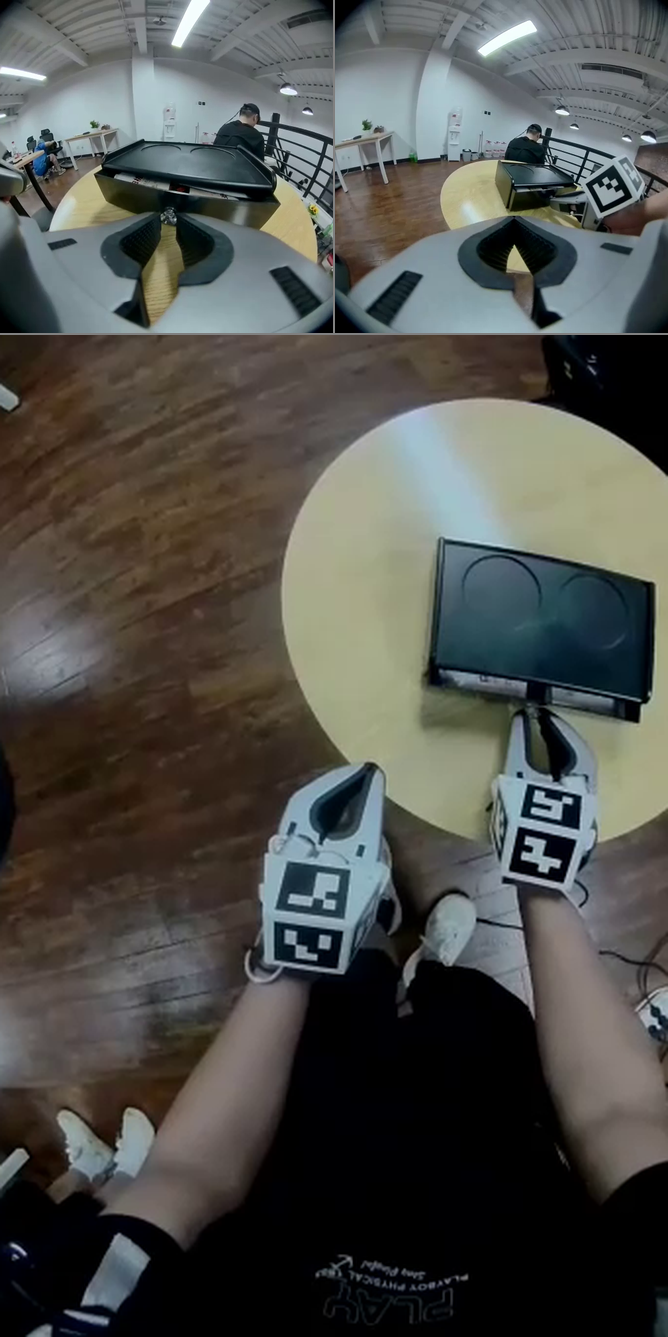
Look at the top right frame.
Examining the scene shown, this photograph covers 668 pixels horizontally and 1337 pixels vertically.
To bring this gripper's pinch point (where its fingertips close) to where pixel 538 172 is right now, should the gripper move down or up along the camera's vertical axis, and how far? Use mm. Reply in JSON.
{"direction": "up", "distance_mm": 34}

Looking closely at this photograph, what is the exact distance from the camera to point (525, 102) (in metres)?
3.40

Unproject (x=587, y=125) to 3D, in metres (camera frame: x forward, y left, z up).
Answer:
(3.926, -4.590, 2.257)

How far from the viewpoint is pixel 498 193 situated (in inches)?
12.10

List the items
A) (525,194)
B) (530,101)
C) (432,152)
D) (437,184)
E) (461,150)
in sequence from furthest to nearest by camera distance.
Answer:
(530,101)
(461,150)
(432,152)
(437,184)
(525,194)

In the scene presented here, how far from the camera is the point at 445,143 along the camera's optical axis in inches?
93.21

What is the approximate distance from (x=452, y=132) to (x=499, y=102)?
1768mm

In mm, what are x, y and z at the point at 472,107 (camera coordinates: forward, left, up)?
(2438, 815, 1596)

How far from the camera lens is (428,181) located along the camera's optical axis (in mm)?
1453

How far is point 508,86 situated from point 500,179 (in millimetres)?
3618

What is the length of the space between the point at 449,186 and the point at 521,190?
23.9 centimetres

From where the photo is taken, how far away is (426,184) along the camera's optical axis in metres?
1.39

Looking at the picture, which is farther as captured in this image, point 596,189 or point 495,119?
point 495,119

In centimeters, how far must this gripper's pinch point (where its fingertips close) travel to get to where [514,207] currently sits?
13.1

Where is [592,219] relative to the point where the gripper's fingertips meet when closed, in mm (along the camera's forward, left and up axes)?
(-4, -118, -29)

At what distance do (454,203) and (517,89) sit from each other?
13.079 feet

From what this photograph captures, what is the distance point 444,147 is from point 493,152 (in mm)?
1466

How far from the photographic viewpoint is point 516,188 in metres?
0.22

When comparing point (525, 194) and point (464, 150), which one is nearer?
point (525, 194)

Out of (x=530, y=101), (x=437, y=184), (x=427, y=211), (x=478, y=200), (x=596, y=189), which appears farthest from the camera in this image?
(x=530, y=101)

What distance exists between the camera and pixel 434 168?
191.1 centimetres

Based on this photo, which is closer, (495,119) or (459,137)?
(459,137)

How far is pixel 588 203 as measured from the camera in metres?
0.11

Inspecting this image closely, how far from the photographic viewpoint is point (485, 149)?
10.039 feet

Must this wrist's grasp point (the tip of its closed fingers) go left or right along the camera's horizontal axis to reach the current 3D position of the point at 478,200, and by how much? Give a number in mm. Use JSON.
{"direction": "left", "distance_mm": 86}

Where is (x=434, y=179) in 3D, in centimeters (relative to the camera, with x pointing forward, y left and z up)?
(154.1, 114.5, -22.3)

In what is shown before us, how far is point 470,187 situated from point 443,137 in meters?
2.52
